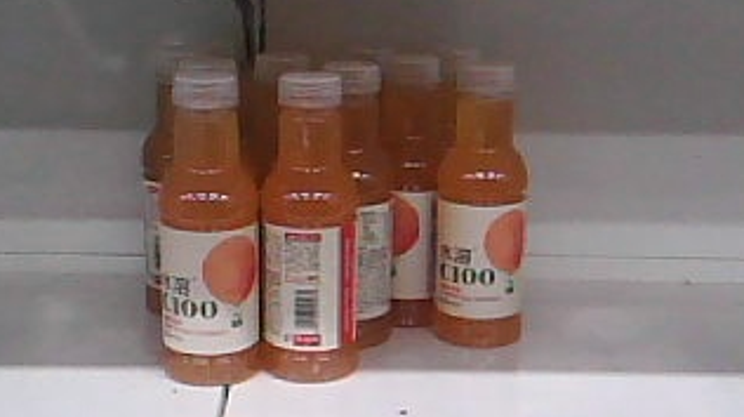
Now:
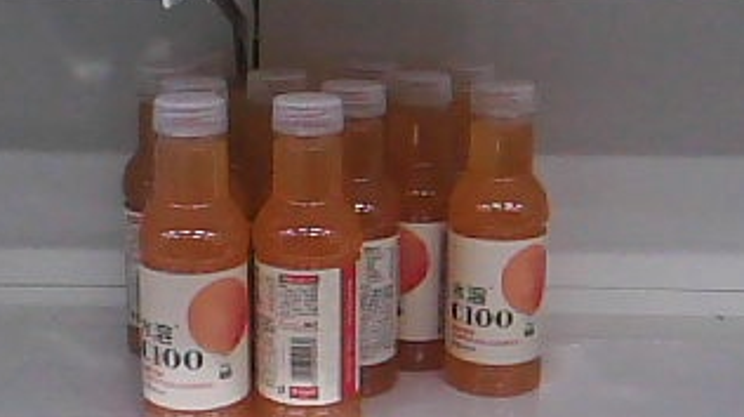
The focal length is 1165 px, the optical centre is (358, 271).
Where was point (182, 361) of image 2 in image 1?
[198, 310]
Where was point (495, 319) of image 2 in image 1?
[479, 277]
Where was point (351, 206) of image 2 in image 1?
[349, 173]
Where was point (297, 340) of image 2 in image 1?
[301, 292]
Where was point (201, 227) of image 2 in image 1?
[215, 190]
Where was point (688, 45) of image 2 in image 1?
[657, 32]
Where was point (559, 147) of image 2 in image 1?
[536, 124]
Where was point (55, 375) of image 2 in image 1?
[80, 330]
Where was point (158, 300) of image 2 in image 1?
[177, 256]
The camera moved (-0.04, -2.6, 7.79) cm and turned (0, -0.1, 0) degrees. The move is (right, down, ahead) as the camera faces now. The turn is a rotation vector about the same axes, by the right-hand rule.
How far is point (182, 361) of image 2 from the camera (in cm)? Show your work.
Match in image 1: (198, 310)
Lens distortion: small
Without the rotation = (198, 310) rotated by (0, 0.1, 0) degrees = (200, 310)
Disparity in y = 310 - 361 = -51 px
Pixels from centre = 310 - 271 = 39 px
Depth = (focal length * move down - pixels from centre * move ahead) / disparity = (1165 * (-2.6) - 39 * 7.79) / (-51) = (-3029 - 303.81) / (-51) = -3332.81 / (-51) = 65.3 cm
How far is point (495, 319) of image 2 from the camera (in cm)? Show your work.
Match in image 1: (479, 277)
Lens distortion: small
Without the rotation = (479, 277) rotated by (0, 0.1, 0) degrees = (481, 277)
Disparity in y = 277 - 319 = -42 px
Pixels from centre = 277 - 271 = 6 px
Depth = (focal length * move down - pixels from centre * move ahead) / disparity = (1165 * (-2.6) - 6 * 7.79) / (-42) = (-3029 - 46.74) / (-42) = -3075.74 / (-42) = 73.2 cm
